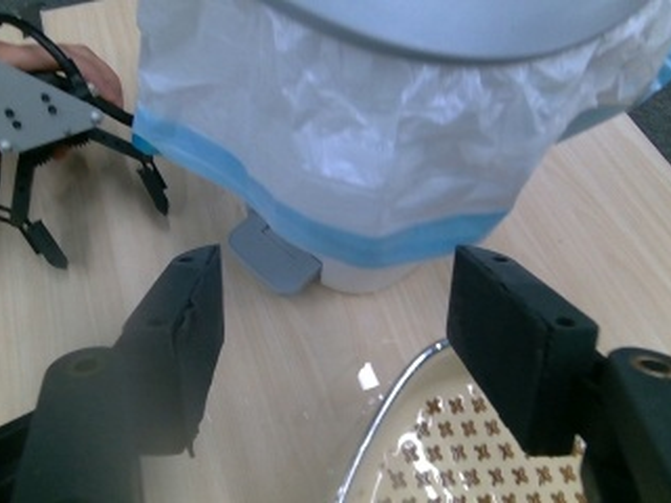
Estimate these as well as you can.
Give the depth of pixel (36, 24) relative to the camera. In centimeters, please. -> Pixel (36, 24) sits 44.8 cm from the camera.
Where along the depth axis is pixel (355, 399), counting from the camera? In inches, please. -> The distance from the camera to pixel (355, 399) is 12.7 in.
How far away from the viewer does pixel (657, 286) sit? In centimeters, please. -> The distance between the lens and pixel (657, 286) is 38.8 cm.
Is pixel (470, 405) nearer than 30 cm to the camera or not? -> yep
